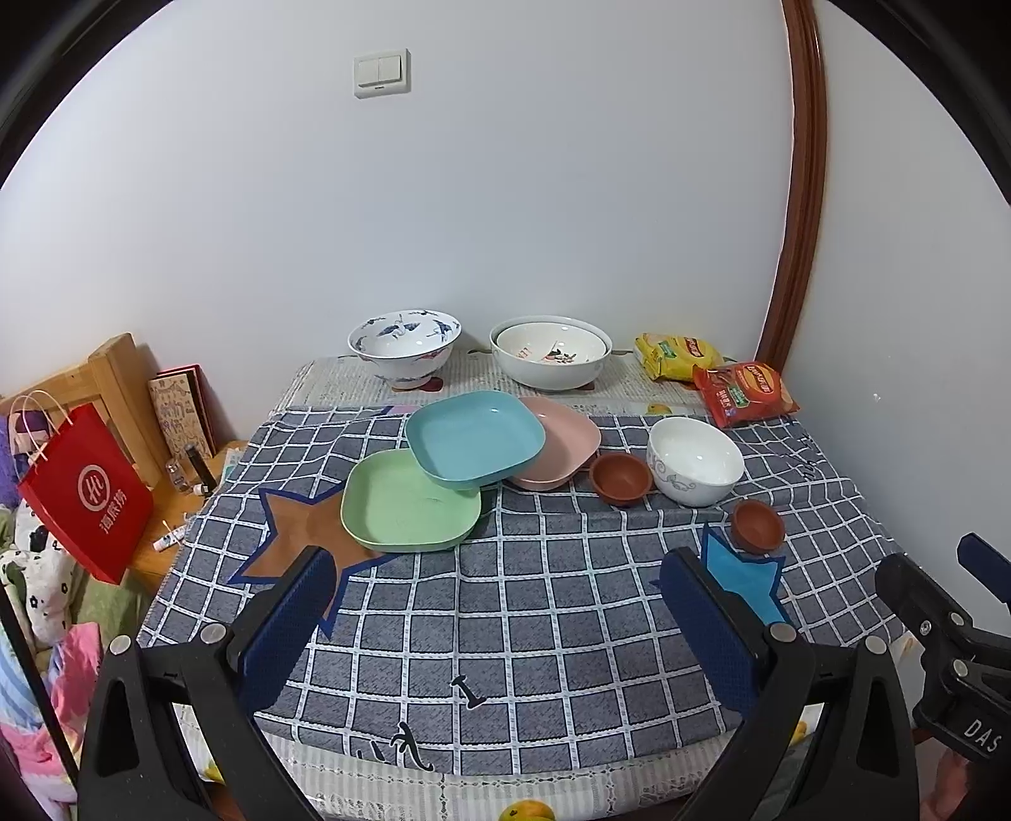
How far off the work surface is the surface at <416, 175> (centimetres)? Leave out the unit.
32.3
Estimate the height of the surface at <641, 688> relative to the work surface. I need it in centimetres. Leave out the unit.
0.0
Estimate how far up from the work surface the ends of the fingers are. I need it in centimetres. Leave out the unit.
20.9
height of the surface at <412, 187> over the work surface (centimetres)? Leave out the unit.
30.2
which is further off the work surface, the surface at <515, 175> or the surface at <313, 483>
surface at <515, 175>
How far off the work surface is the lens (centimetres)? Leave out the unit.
31.8
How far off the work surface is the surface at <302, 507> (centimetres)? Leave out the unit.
1.7
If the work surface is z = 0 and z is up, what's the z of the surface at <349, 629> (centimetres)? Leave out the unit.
0.0
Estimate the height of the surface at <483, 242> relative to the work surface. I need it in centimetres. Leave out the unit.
19.7
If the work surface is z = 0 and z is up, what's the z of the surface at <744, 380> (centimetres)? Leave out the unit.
5.9
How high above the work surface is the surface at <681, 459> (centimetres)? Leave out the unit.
1.9
